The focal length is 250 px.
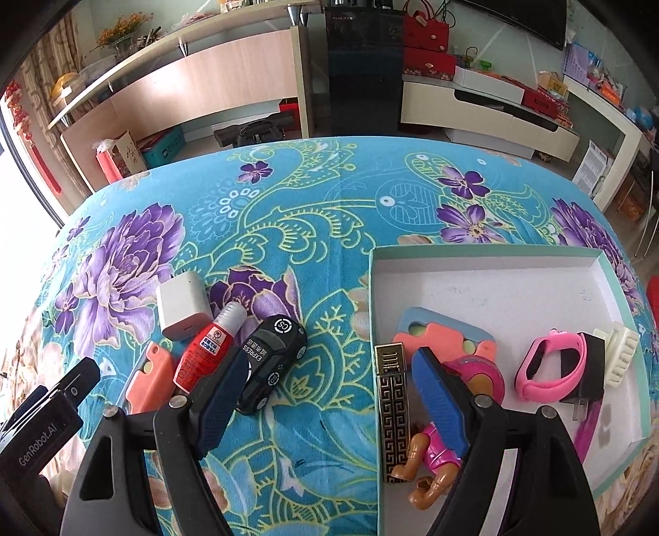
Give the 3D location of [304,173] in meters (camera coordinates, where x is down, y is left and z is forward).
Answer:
(-0.123, 0.027, 0.263)

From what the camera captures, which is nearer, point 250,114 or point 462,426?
point 462,426

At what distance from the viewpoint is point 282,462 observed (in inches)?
4.97

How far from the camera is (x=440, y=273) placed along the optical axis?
191 millimetres

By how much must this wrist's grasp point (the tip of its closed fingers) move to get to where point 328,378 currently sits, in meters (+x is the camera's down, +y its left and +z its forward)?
(0.026, 0.001, 0.028)

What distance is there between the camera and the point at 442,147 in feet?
0.948

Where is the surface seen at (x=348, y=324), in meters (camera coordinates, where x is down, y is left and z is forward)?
(0.029, -0.014, 0.177)

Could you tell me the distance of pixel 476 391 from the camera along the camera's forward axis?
0.103 meters

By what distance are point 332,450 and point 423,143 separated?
36.3 cm

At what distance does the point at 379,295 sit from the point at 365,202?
102 mm

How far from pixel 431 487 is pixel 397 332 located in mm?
94

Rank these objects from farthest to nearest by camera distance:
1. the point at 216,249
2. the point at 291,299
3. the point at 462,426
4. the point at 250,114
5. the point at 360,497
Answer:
the point at 250,114
the point at 216,249
the point at 291,299
the point at 360,497
the point at 462,426

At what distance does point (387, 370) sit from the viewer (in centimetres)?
12.3

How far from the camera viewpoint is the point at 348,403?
147 millimetres

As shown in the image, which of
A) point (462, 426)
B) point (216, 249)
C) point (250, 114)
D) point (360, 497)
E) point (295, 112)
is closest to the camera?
point (462, 426)

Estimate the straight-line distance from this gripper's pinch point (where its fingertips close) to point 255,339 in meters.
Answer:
0.050

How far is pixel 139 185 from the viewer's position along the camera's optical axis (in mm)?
308

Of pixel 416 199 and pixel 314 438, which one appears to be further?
pixel 416 199

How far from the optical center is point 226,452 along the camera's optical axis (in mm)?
129

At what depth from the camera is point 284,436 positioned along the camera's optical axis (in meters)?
0.137

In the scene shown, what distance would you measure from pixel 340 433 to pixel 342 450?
0.011 meters

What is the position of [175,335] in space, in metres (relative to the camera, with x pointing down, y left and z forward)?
(0.040, 0.119, 0.168)

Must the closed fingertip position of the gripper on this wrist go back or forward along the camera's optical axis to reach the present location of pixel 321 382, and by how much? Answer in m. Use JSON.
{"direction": "forward", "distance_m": 0.027}

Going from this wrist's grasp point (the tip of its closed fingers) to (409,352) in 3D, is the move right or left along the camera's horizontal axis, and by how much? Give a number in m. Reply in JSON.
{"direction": "right", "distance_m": 0.047}

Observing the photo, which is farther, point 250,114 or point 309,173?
point 250,114

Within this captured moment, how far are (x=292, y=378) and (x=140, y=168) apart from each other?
1511mm

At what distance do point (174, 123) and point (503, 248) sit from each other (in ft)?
5.416
